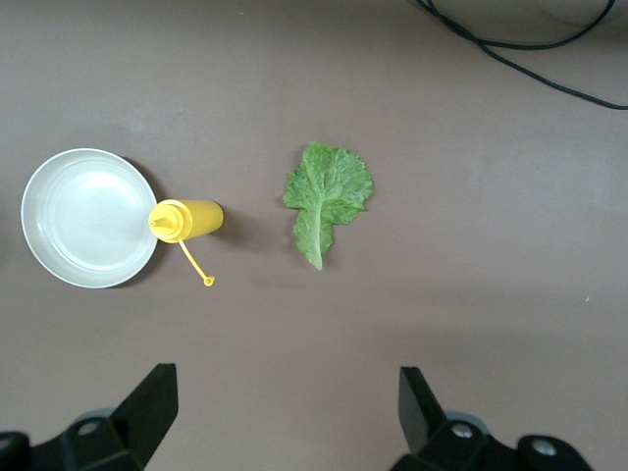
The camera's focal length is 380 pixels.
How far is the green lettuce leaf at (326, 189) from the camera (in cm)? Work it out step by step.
Real size ≈ 14.1 cm
Opposite edges: (294, 235), (352, 153)
Apparent size = √((352 − 294)² + (235 − 153)²) = 100 px
Distance = focal length × real size / apparent size = 380 × 14.1 / 100 = 53.6 cm
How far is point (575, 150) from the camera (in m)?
0.532
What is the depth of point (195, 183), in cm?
55.0
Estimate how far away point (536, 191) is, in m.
0.540
